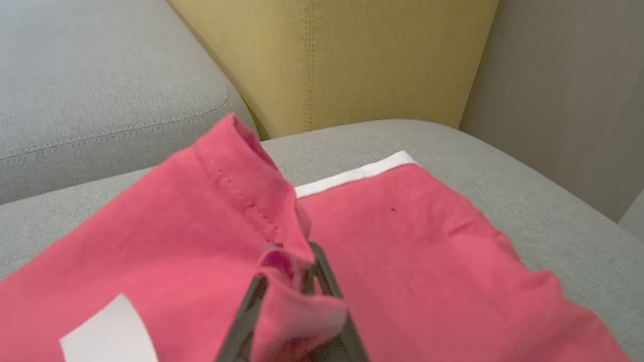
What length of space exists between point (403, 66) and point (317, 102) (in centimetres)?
11.5

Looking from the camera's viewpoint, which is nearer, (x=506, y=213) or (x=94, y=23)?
(x=506, y=213)

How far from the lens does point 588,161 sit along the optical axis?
505 mm

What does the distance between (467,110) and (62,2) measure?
94.4 centimetres

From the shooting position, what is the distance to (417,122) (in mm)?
414

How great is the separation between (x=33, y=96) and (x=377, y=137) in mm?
438

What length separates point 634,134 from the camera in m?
0.504

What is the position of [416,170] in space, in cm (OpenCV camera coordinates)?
(5.7, -0.6, 22.9)

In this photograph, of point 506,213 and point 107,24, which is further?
point 107,24

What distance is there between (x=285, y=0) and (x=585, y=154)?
0.426m

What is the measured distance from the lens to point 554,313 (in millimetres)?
156

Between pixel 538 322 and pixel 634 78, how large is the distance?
0.422 metres

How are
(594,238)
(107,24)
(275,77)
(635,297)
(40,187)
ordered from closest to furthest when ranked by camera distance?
(635,297) → (594,238) → (40,187) → (275,77) → (107,24)

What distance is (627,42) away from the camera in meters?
0.430

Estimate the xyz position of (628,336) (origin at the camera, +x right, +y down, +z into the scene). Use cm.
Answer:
(14.9, 7.5, 17.5)

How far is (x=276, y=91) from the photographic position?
20.10 inches

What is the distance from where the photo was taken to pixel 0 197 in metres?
0.377

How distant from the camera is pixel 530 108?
530 mm

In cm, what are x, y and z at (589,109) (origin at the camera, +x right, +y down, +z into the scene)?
(32.8, -8.7, 47.7)

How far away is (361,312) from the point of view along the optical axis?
142mm

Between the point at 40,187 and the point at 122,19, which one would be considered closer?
the point at 40,187

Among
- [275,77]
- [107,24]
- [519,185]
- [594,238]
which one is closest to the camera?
[594,238]

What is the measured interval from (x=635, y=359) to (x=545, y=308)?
0.186 ft
